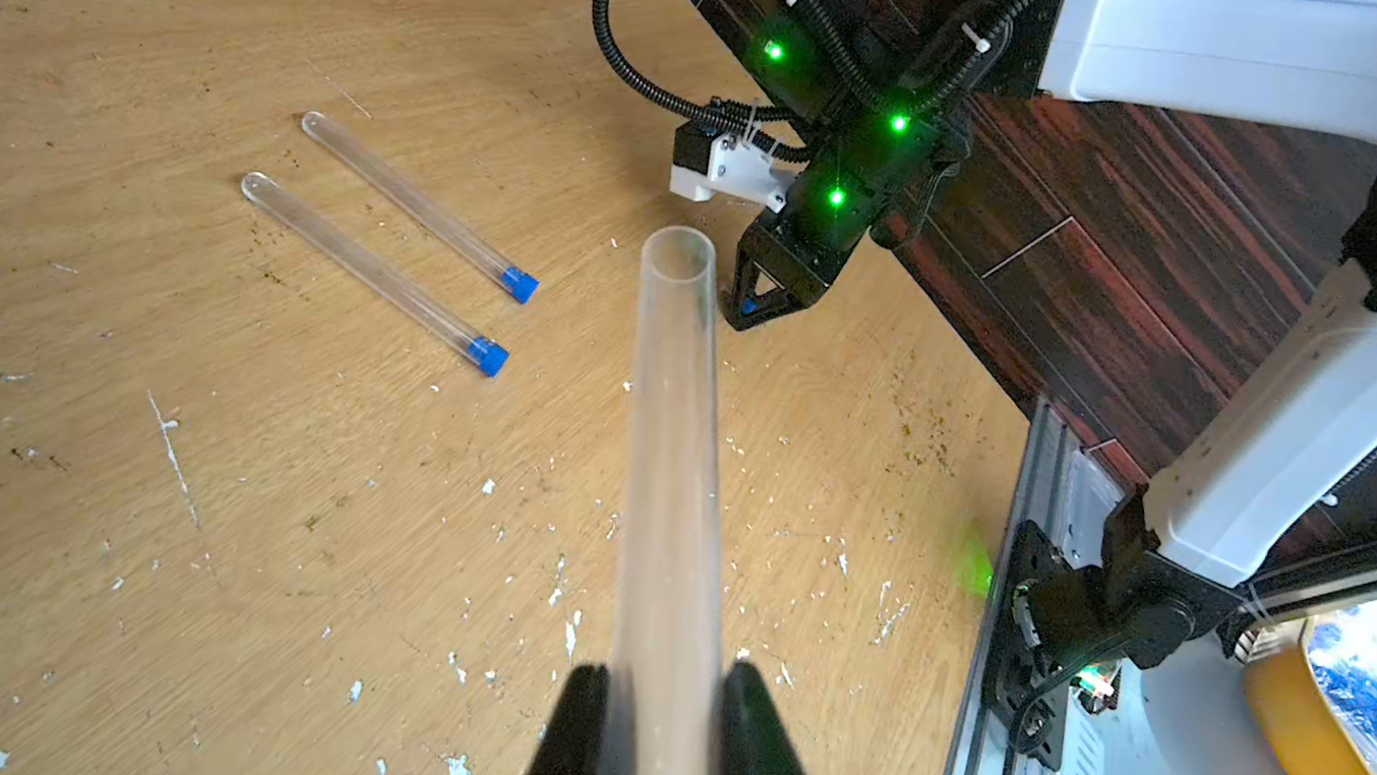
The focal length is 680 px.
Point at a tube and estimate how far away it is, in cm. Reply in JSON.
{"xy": [482, 352], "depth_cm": 38.3}
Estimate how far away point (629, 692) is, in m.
0.089
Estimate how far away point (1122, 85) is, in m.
0.342
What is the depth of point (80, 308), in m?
0.290
